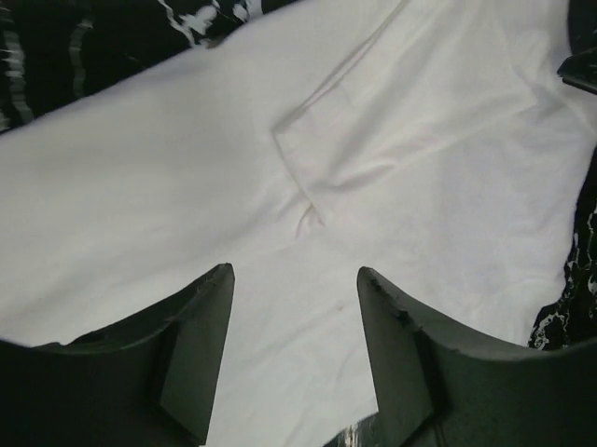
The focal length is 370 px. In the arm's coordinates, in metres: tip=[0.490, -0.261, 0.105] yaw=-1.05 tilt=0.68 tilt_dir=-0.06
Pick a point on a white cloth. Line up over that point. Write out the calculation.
White cloth: at (405, 139)
Where the gripper would land: (238, 217)
Gap right in the image ≈ 0.119 m
Gap up in the image ≈ 0.047 m
Image right, in the arm's axes = (cos(yaw), sin(yaw)) = (cos(-1.05), sin(-1.05)) = (0.498, -0.867)
Image up, in the arm's axes = (-sin(yaw), cos(yaw)) = (0.867, 0.498)
Move = gap right * image right + gap up * image up = 0.119 * (0.498, -0.867) + 0.047 * (0.867, 0.498) = (0.100, -0.080) m
Target = tip + move = (0.490, -0.261) + (0.100, -0.080) = (0.590, -0.341) m
Distance to move = sqrt(0.100^2 + (-0.080)^2) = 0.128 m
Lined up to begin with (within 0.02 m)? 0.128 >= 0.02, so no
